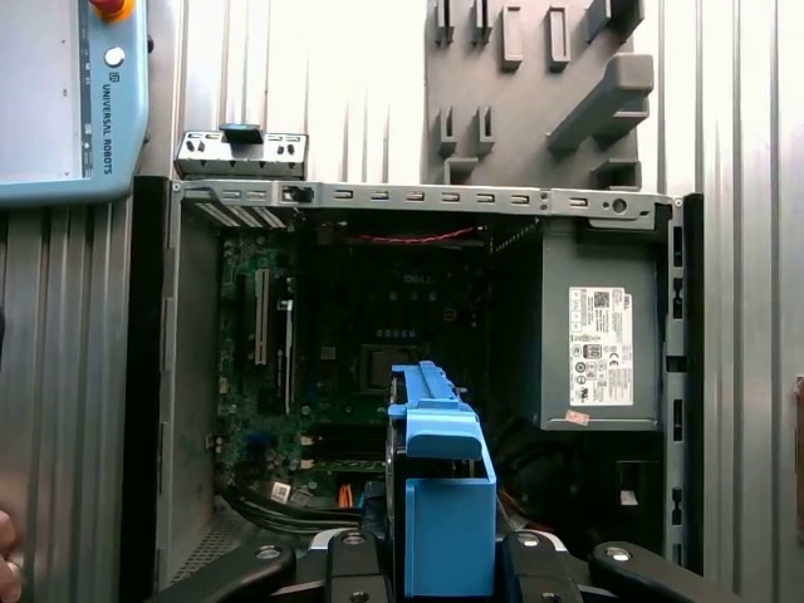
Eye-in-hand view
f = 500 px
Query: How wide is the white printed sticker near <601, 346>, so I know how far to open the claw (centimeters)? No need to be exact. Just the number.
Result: 4
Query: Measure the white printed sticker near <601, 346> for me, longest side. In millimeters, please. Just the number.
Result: 76
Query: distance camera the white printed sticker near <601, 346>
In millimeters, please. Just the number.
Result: 324
